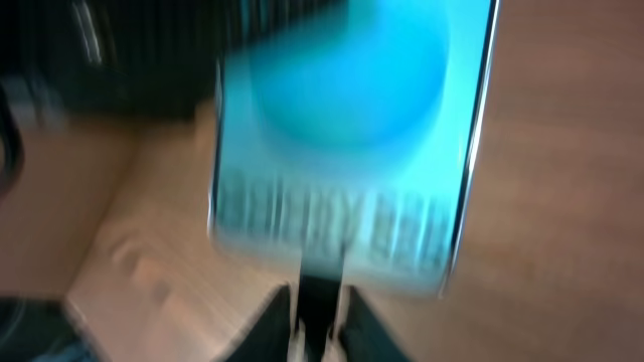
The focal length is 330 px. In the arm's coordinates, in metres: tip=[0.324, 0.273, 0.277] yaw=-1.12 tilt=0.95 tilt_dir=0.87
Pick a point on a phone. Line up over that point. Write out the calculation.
Phone: at (349, 95)
Going straight down, the gripper lands at: (459, 315)
Offset right in the image ≈ 0.023 m (as if seen from straight overhead; perspective puts the point's pixel left of the landing spot)
Offset up in the image ≈ 0.047 m
Image right, in the arm's axes = (cos(yaw), sin(yaw)) = (cos(-1.12), sin(-1.12)) = (0.436, -0.900)
Image up, in the arm's axes = (-sin(yaw), cos(yaw)) = (0.900, 0.436)
Move = offset right × image right + offset up × image up = 0.023 × (0.436, -0.900) + 0.047 × (0.900, 0.436) = (0.052, 0.000) m
Goal = tip + move = (0.324, 0.273) + (0.052, 0.000) = (0.376, 0.273) m
Distance to move = √(0.052² + 0.000²) = 0.052 m
Lined up before the move (within 0.02 m)? 0.052 ≥ 0.02, so no
